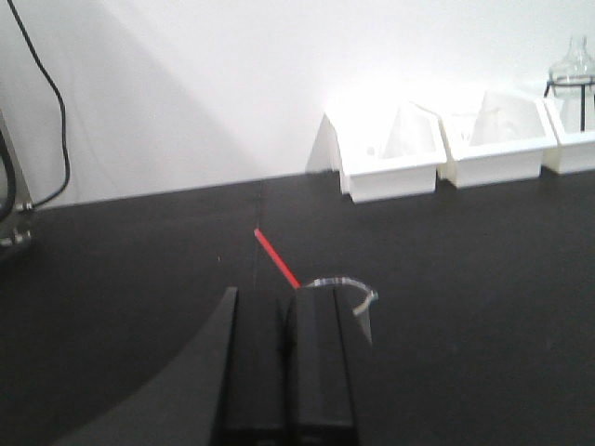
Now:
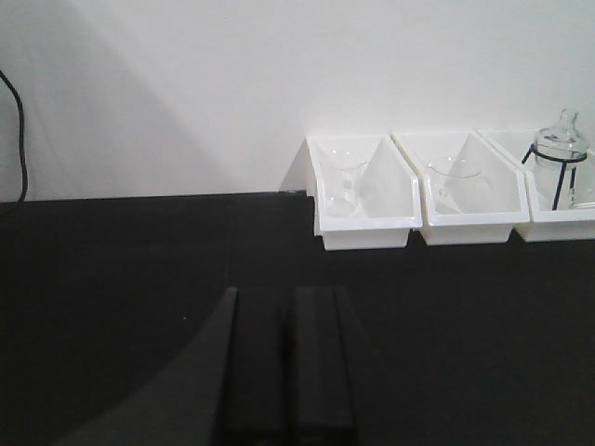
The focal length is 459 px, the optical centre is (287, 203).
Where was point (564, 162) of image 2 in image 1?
[583, 86]
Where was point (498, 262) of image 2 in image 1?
[533, 189]
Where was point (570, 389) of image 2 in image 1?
out of view
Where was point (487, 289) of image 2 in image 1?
[523, 207]
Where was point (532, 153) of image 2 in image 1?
[549, 88]
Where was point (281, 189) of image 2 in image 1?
[307, 169]
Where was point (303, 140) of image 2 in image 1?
[323, 115]
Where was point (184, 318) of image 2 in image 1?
[218, 258]
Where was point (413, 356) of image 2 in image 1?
[450, 258]
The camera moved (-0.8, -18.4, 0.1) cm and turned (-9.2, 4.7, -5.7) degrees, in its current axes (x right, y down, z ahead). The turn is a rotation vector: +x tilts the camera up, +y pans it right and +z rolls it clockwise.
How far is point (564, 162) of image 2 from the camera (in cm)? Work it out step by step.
Match in image 1: (583, 86)
Lens distortion: small
Without the rotation = (583, 86) rotated by (9.2, -4.7, 5.7) degrees = (559, 41)
Shift in y = 41 - 162 = -121 px
Pixels from centre = 41 - 203 = -162 px
Depth = (focal length × move down - pixels from centre × move ahead) / shift = (459 × (-18.4) - (-162) × 0.1) / (-121) = (-8445.6 - (-16.2)) / (-121) = -8429.4 / (-121) = 69.7 cm
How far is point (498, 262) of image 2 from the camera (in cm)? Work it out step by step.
Match in image 1: (533, 189)
Lens distortion: small
Without the rotation = (533, 189) rotated by (9.2, -4.7, 5.7) degrees = (493, 139)
Shift in y = 139 - 262 = -123 px
Pixels from centre = 139 - 203 = -64 px
Depth = (focal length × move down - pixels from centre × move ahead) / shift = (459 × (-18.4) - (-64) × 0.1) / (-123) = (-8445.6 - (-6.4)) / (-123) = -8439.2 / (-123) = 68.6 cm
